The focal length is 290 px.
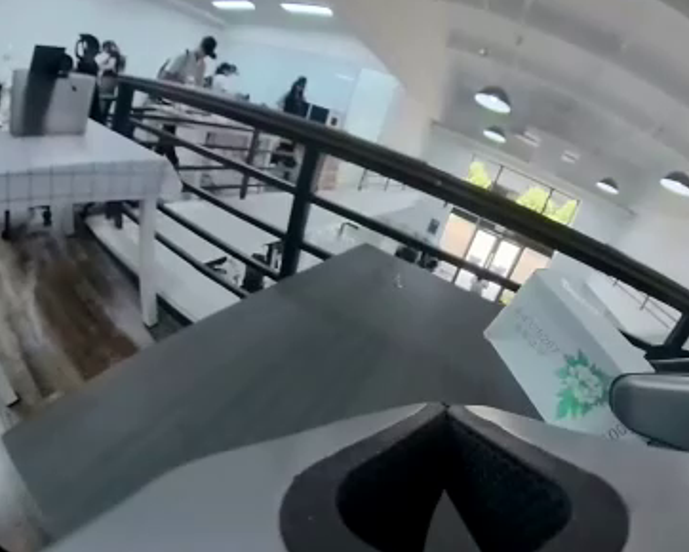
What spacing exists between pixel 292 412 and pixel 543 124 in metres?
6.422

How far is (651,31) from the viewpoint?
1.351 m

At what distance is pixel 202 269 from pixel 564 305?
1.509 metres

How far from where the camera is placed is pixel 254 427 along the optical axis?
0.285m

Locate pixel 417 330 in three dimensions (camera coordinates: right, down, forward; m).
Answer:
(0.129, 0.100, 0.509)

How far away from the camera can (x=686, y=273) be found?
2.478m

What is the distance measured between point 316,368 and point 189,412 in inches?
6.20

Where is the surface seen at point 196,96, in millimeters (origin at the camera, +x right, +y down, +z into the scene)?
(-657, -718, 1098)

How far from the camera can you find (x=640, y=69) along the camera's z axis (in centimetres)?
194.8

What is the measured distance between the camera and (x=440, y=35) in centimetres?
383.0

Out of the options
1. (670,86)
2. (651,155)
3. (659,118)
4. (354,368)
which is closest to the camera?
(354,368)

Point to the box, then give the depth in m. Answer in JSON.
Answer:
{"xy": [564, 353], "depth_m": 0.121}

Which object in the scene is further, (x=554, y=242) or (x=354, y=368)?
(x=554, y=242)

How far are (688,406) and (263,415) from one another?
0.336 m

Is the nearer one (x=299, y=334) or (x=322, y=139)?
(x=299, y=334)

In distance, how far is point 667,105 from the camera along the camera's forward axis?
2.039 metres

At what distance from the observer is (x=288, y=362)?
14.79 inches

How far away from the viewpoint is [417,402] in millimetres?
355
